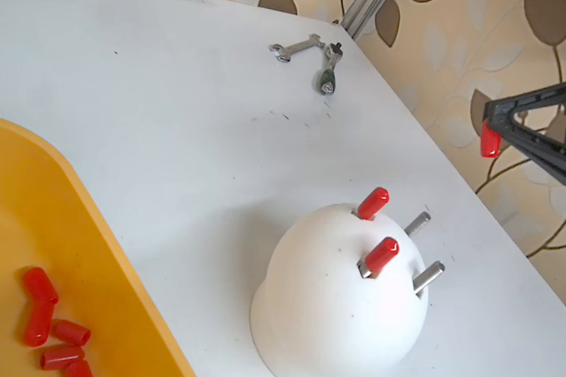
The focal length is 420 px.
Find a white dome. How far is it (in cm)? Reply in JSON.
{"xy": [325, 331], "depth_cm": 25.3}
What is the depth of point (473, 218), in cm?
65.1
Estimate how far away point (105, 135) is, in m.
0.343
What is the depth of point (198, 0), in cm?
55.6
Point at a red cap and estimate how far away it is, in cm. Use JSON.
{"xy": [491, 142], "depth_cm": 28.1}
